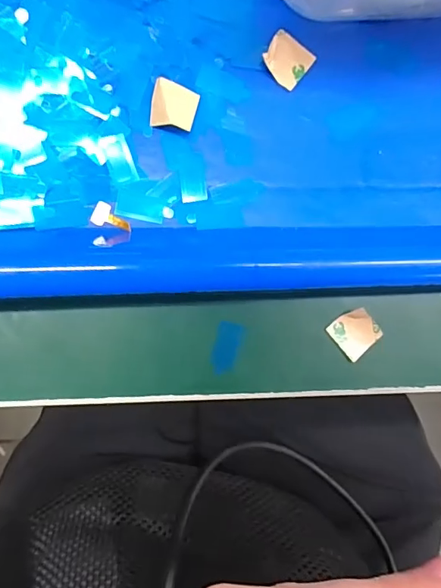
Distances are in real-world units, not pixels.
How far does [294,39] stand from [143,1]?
1.95 inches

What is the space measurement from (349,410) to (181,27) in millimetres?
253

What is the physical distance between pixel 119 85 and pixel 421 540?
0.335 metres

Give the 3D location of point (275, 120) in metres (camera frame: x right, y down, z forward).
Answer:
(0.018, -0.057, 0.153)

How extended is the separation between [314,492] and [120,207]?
9.51 inches

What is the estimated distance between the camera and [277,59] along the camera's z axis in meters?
0.150

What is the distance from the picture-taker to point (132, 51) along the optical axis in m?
0.144

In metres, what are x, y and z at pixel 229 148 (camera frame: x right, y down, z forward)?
(0.003, -0.047, 0.151)

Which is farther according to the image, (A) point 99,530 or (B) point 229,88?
(A) point 99,530

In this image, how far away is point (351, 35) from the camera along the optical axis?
157mm

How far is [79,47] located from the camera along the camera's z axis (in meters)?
0.140

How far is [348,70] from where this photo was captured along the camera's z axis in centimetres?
15.7

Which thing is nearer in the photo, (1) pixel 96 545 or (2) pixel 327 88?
(2) pixel 327 88

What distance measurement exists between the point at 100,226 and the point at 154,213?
1.7 centimetres

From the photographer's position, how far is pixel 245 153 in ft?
0.498

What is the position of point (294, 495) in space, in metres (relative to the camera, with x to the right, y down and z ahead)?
(0.048, 0.132, 0.303)

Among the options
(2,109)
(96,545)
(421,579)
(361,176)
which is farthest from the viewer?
(96,545)

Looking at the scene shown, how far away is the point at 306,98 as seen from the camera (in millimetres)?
154

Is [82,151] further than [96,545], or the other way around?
[96,545]

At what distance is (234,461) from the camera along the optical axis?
0.303m

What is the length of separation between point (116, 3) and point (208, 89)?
37 millimetres

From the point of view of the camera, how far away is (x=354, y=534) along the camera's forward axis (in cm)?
29.6

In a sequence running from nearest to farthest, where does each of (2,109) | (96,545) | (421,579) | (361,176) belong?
(421,579), (2,109), (361,176), (96,545)
